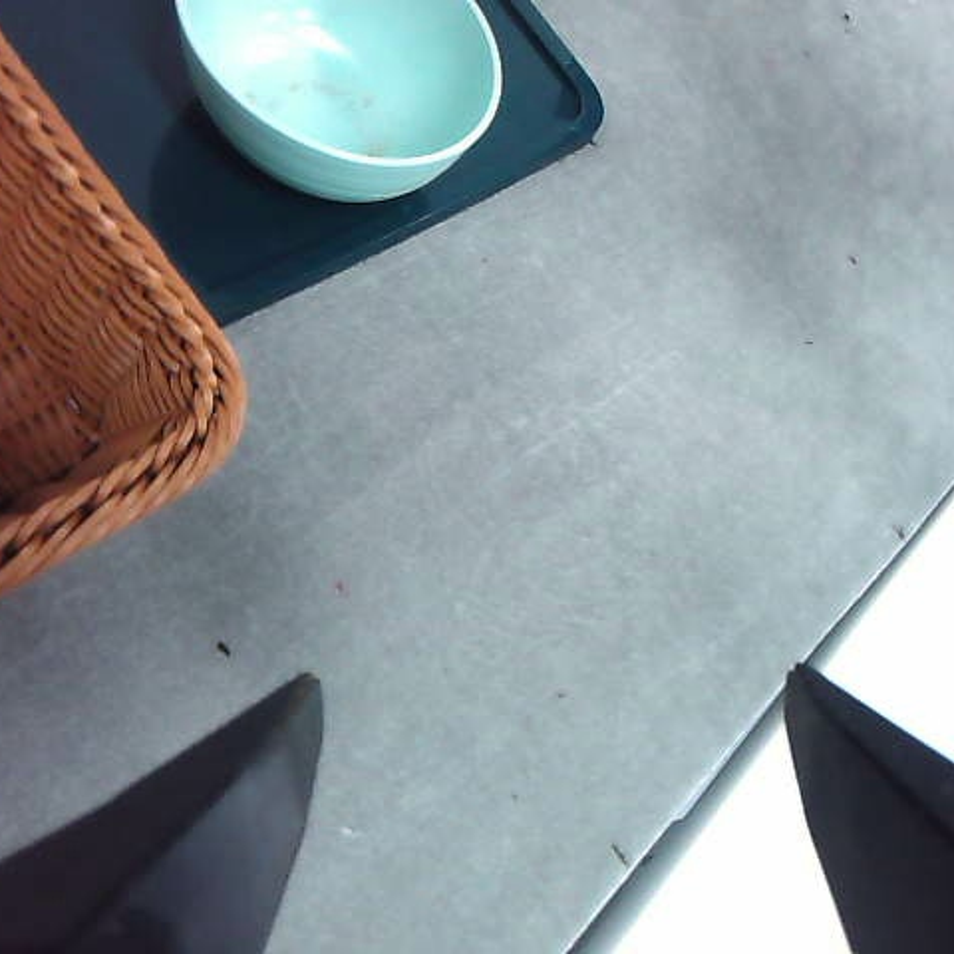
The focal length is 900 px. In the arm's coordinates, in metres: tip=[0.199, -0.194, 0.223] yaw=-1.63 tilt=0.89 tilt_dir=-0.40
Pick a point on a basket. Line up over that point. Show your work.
Basket: pixel (94, 386)
Going straight down, the gripper lands at: (324, 834)
Gap right in the picture: about -0.091 m
Gap up in the picture: about 0.127 m
Picture right, in the arm's axes = (cos(yaw), sin(yaw)) = (cos(-1.63), sin(-1.63)) = (-0.059, -0.998)
Picture up, in the arm's axes = (-sin(yaw), cos(yaw)) = (0.998, -0.059)
Move = gap right * picture right + gap up * picture up = -0.091 * (-0.059, -0.998) + 0.127 * (0.998, -0.059) = (0.132, 0.083) m
Target = tip + move = (0.199, -0.194) + (0.132, 0.083) = (0.331, -0.111) m
Distance to move = sqrt(0.132^2 + 0.083^2) = 0.156 m
Lined up before the move (within 0.02 m)? 0.156 >= 0.02, so no
